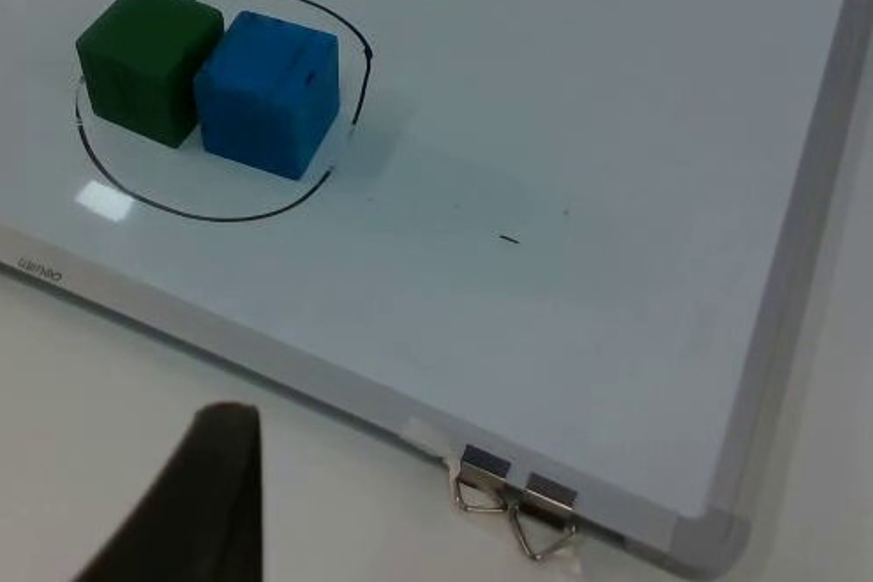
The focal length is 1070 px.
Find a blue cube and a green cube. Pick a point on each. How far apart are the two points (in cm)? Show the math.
Blue cube: at (267, 87), depth ≈ 46.0 cm
Green cube: at (141, 52), depth ≈ 47.7 cm
Difference across the image ≈ 5.9 cm
Depth difference = 47.7 - 46.0 = 1.7 cm
Distance = sqrt(difference across the image^2 + depth difference^2) = sqrt(5.9^2 + 1.7^2) = 6.1 cm
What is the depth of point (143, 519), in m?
0.09
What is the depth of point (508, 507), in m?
0.40
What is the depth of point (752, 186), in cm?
48.7
